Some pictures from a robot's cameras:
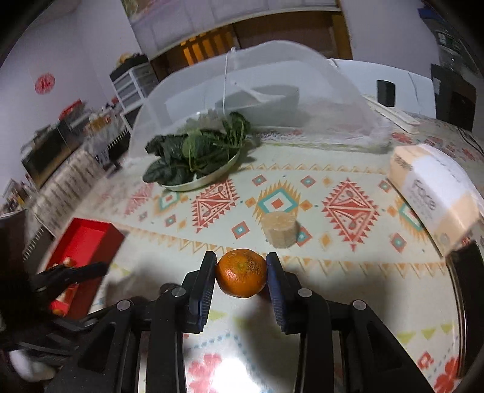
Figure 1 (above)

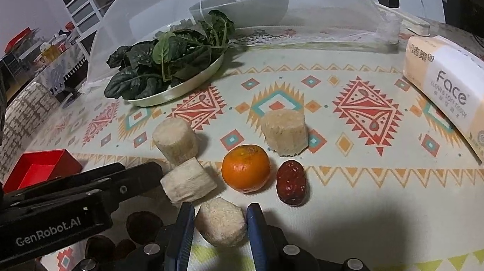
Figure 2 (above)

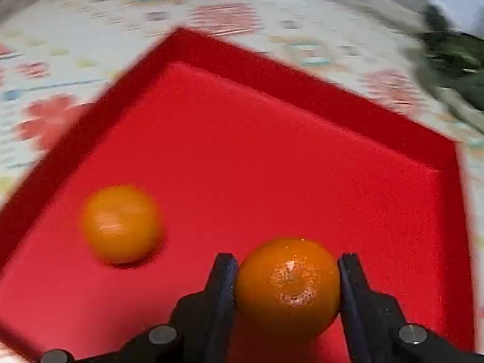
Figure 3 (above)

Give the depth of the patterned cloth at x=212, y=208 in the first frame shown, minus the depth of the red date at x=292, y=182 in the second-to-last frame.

13.1 centimetres

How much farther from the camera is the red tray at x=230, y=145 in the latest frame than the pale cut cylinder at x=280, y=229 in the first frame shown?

6.3 centimetres

